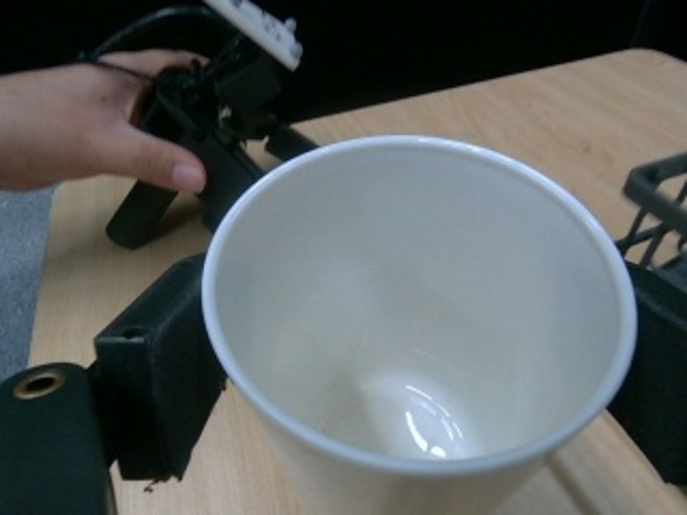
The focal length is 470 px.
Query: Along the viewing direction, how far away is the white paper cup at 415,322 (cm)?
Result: The depth is 13 cm.
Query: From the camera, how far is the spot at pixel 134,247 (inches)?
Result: It's 12 in away.
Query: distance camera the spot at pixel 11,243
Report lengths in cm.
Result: About 133 cm.
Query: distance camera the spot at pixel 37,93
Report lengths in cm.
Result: Estimated at 23 cm.
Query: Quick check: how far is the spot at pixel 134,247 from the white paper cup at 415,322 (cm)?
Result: Around 23 cm.
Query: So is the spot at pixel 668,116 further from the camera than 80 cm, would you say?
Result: no
